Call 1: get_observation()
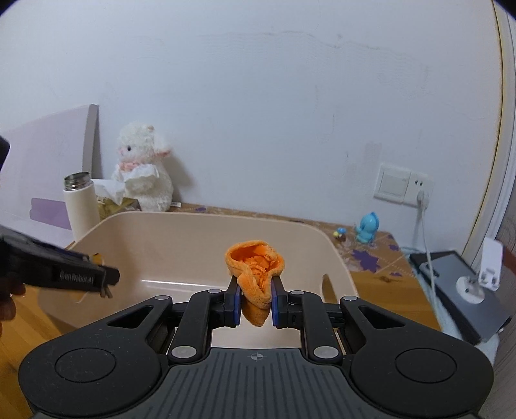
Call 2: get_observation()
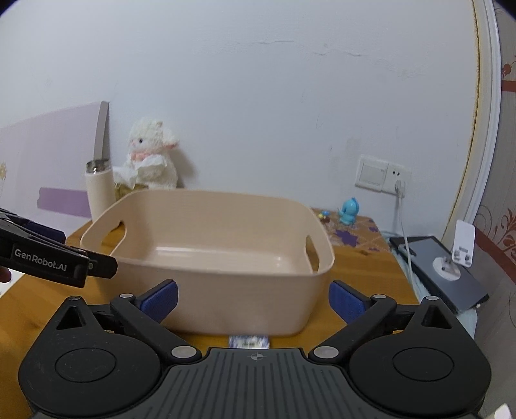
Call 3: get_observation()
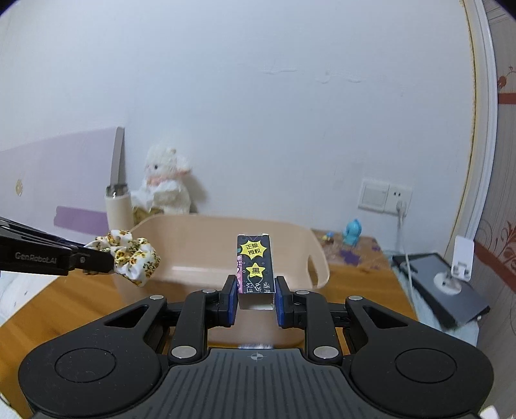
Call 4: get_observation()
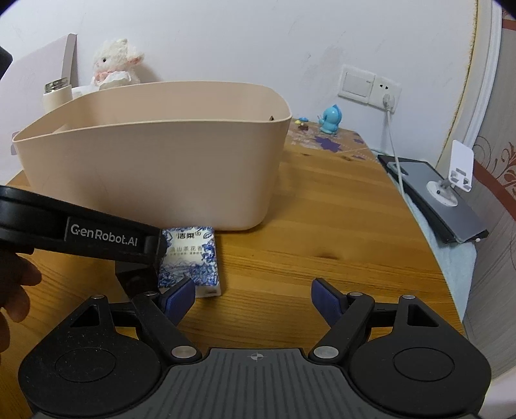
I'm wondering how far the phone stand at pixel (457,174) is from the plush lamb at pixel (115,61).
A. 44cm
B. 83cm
B
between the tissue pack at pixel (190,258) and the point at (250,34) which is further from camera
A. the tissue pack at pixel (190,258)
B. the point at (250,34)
B
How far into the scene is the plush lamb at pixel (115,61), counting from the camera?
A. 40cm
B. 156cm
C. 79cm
A
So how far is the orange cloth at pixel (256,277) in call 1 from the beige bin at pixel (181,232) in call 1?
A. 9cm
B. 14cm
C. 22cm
C
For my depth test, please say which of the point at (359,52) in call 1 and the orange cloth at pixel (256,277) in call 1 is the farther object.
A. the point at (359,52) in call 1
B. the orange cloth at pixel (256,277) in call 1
A
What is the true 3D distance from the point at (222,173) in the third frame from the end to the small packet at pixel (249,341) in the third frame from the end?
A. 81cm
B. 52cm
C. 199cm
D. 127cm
B
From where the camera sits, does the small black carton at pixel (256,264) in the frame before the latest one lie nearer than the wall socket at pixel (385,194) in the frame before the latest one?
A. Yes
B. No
A
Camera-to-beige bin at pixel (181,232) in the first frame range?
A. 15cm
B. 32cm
B
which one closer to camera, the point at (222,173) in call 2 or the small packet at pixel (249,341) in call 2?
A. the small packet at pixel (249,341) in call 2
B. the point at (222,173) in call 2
A
